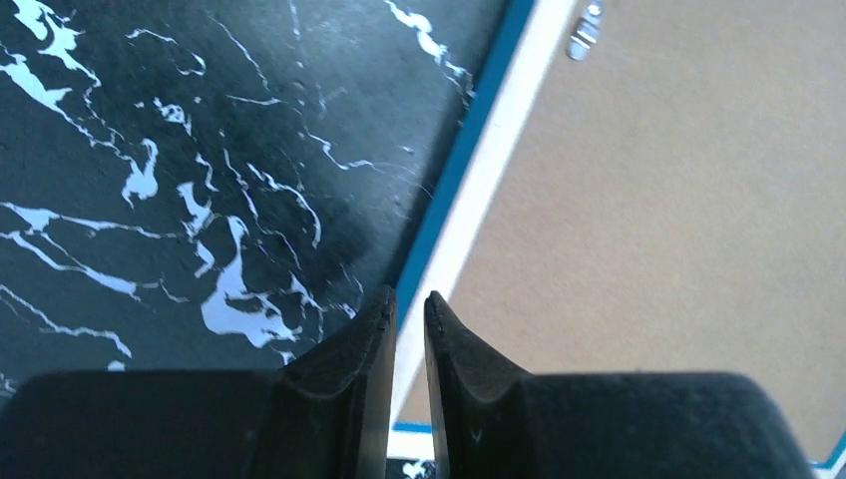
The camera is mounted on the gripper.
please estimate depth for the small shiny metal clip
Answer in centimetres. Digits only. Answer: 16.8
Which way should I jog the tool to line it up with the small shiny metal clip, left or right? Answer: right
